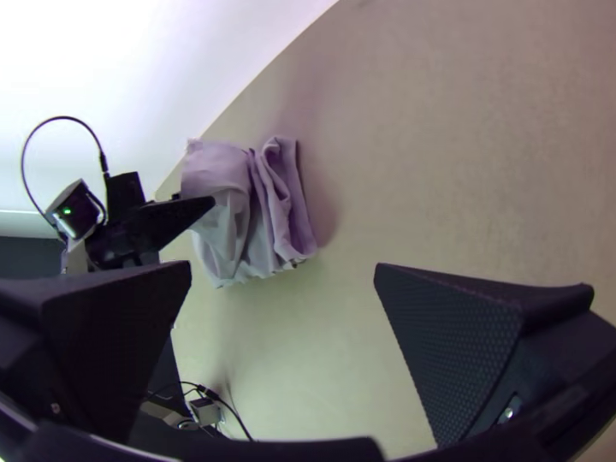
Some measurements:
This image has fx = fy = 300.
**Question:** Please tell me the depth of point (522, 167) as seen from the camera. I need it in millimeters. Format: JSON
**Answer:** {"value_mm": 192}

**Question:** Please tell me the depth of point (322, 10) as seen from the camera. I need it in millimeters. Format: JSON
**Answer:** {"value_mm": 354}

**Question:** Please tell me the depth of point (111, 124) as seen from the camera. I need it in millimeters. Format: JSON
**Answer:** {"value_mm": 521}

